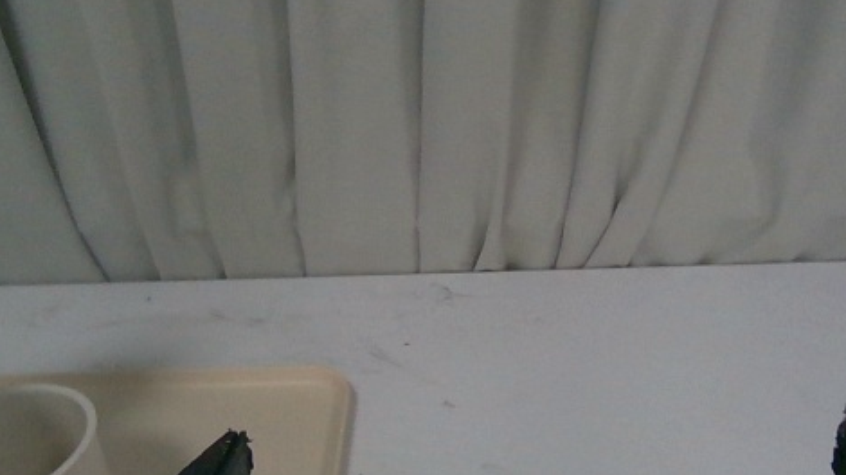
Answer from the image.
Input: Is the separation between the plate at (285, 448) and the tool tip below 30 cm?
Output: No
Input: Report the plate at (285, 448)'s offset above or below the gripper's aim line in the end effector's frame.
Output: Down by 25.9 cm
